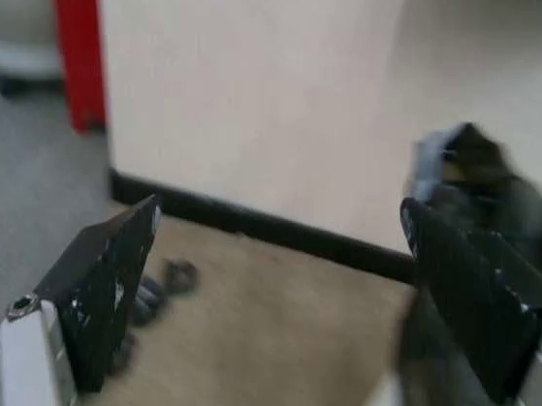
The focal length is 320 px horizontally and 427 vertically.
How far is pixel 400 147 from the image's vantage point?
533 mm

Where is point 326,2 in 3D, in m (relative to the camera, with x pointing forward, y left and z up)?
(0.445, -0.077, 0.211)

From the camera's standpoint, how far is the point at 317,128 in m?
0.530

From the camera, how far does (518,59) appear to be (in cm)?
45.8

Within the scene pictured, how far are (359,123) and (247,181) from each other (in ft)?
0.689

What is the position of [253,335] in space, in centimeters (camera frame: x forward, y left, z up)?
(50.6, 2.8, -16.1)

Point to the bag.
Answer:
(475, 180)

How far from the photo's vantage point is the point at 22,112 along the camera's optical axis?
759 millimetres

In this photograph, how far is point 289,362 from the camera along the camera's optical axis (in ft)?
1.608

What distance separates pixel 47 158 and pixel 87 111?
0.390 feet

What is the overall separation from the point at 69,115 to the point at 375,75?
2.471 feet

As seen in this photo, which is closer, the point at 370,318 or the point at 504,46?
the point at 504,46

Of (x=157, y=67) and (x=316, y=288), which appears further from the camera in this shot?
(x=316, y=288)

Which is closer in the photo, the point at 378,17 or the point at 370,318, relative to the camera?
the point at 378,17

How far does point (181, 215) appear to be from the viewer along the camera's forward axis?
0.625 m

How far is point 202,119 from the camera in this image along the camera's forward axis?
541 millimetres

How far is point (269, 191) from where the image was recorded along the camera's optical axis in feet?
1.950

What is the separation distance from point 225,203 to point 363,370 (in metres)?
0.328
